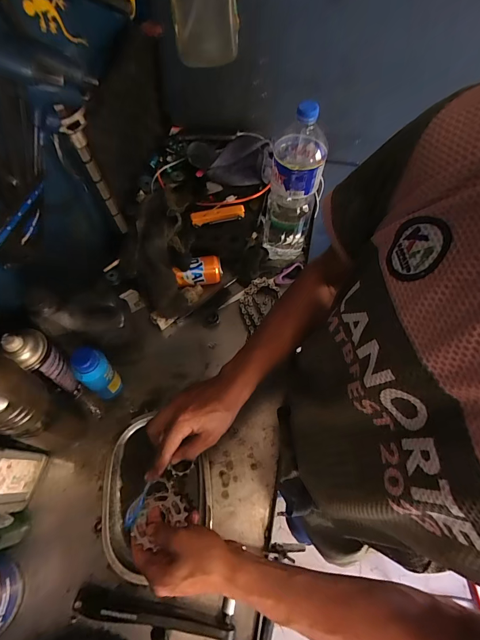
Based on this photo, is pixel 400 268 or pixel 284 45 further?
pixel 284 45

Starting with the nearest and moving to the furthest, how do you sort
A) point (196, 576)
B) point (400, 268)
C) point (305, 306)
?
point (400, 268), point (196, 576), point (305, 306)

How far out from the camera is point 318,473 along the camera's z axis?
384 millimetres

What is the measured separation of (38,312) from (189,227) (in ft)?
1.130

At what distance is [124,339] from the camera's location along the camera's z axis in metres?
0.527

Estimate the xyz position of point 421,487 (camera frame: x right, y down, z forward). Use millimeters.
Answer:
(132, 122, 234)

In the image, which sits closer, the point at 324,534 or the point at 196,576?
the point at 196,576

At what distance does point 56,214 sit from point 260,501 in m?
0.554

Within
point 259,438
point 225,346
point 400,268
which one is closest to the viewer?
point 400,268

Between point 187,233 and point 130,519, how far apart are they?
50.4 cm

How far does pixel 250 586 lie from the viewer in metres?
0.331

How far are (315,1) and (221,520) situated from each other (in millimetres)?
931

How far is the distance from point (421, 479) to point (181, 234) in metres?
0.577

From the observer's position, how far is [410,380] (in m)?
0.237

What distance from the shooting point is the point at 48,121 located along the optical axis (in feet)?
1.215

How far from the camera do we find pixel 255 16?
57.0 cm

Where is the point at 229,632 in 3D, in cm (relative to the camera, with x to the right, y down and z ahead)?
(-1.3, 39.4, 40.6)

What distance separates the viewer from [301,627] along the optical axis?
0.317 m

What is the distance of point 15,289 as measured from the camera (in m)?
0.449

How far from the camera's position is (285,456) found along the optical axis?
50.3cm

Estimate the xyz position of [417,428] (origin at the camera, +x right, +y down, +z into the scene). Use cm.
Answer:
(13.5, 8.2, 24.5)

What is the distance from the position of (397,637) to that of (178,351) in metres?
0.471
